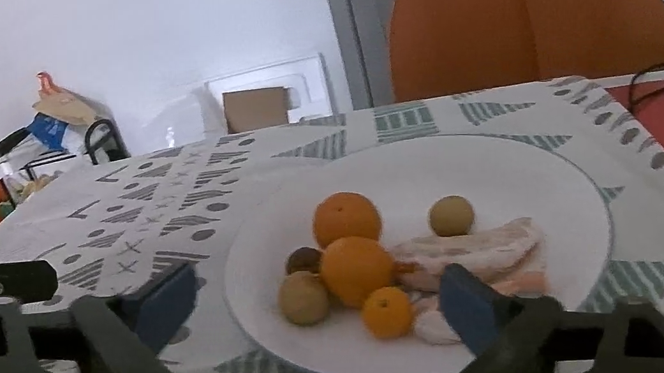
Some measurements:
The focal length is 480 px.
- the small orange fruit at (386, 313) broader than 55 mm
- No
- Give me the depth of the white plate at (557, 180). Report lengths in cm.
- 25 cm
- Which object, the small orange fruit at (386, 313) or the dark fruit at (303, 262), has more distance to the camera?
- The dark fruit
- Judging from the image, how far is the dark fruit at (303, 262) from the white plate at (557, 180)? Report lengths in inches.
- 6 in
